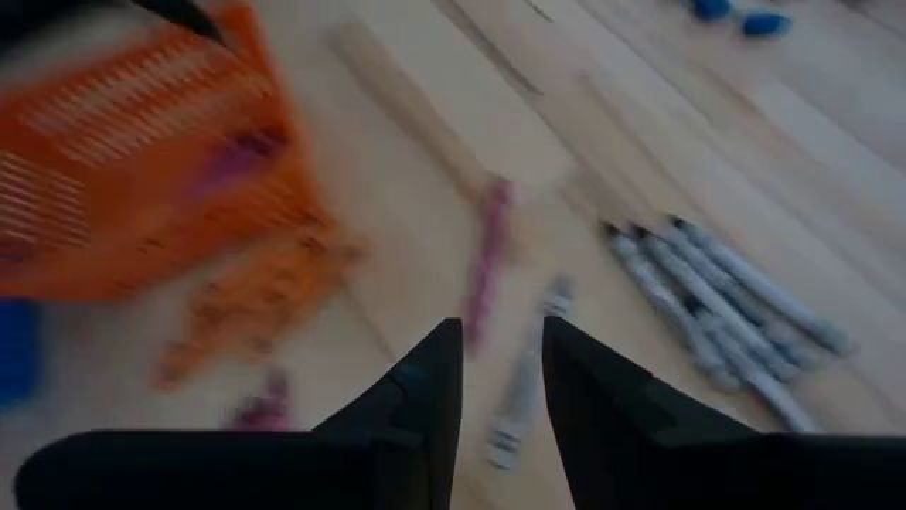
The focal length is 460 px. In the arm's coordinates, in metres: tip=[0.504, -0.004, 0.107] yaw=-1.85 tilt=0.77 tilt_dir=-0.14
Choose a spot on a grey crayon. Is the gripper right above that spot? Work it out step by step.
Grey crayon: pixel (826, 333)
Spot straight below the gripper: (512, 392)
Gap right in the image ≈ 0.134 m
Gap up in the image ≈ 0.021 m
Image right, in the arm's axes = (cos(yaw), sin(yaw)) = (cos(-1.85), sin(-1.85)) = (-0.276, -0.961)
Image up, in the arm's axes = (-sin(yaw), cos(yaw)) = (0.961, -0.276)
Move = gap right × image right + gap up × image up = 0.134 × (-0.276, -0.961) + 0.021 × (0.961, -0.276) = (-0.017, -0.135) m
New position = tip + move = (0.504, -0.004) + (-0.017, -0.135) = (0.487, -0.139) m
Distance to move = √((-0.017)² + (-0.135)²) = 0.136 m
Lined up (within 0.02 m)? 0.136 ≥ 0.02, so no
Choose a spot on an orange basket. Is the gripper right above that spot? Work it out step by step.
Orange basket: pixel (121, 129)
Spot straight below the gripper: (512, 392)
Gap right in the image ≈ -0.227 m
Gap up in the image ≈ 0.151 m
Image right, in the arm's axes = (cos(yaw), sin(yaw)) = (cos(-1.85), sin(-1.85)) = (-0.276, -0.961)
Image up, in the arm's axes = (-sin(yaw), cos(yaw)) = (0.961, -0.276)
Move = gap right × image right + gap up × image up = -0.227 × (-0.276, -0.961) + 0.151 × (0.961, -0.276) = (0.208, 0.176) m
New position = tip + move = (0.504, -0.004) + (0.208, 0.176) = (0.712, 0.172) m
Distance to move = √(0.208² + 0.176²) = 0.272 m
Lined up (within 0.02 m)? 0.272 ≥ 0.02, so no
